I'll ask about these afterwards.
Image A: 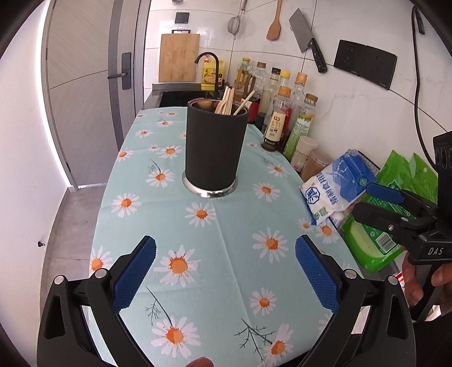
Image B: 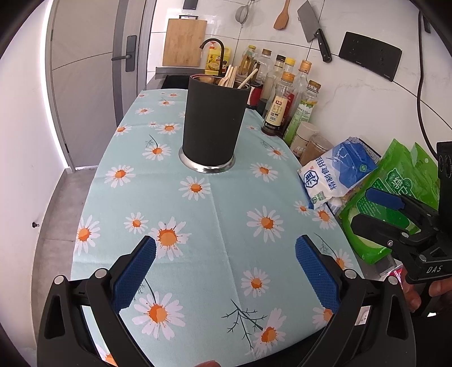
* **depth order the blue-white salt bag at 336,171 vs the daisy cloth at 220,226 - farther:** blue-white salt bag
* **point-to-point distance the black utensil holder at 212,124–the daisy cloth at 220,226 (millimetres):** 161
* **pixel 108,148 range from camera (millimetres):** 327
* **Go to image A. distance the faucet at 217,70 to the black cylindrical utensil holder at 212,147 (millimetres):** 922
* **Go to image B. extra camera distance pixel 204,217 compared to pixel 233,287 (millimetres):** 66
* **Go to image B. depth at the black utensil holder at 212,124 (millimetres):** 268
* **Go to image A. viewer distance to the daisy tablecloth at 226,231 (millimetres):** 289
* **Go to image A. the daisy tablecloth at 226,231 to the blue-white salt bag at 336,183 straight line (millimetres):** 253
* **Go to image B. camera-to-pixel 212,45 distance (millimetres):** 868
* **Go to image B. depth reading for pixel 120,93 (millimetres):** 984
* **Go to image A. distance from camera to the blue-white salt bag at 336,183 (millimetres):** 324
